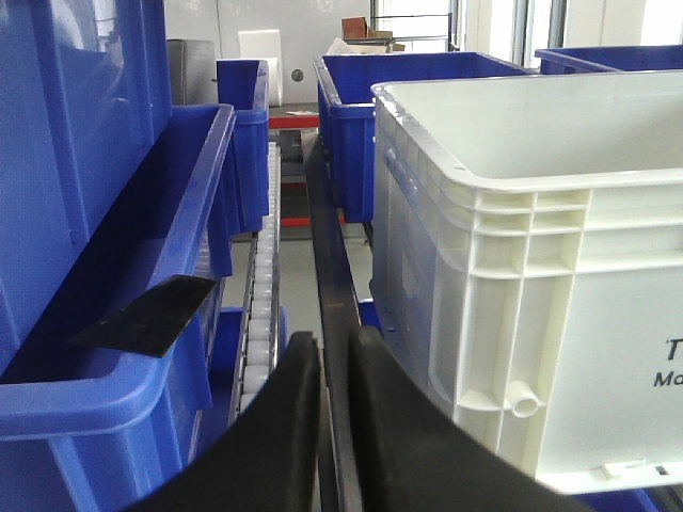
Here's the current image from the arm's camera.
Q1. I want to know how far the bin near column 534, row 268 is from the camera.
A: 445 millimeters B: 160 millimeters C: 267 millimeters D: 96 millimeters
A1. C

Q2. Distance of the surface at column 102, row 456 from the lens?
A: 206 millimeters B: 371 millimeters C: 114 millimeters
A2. A

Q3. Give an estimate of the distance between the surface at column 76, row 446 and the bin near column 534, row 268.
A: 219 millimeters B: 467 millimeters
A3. A

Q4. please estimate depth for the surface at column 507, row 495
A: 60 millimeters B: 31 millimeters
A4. A

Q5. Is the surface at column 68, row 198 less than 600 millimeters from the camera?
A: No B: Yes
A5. B

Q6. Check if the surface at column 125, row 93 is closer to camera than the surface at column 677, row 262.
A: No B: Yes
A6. A

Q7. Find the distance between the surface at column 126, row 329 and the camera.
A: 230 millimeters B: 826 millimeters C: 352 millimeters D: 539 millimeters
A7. A

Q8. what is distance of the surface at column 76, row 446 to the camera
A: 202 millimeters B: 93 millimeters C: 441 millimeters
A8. A

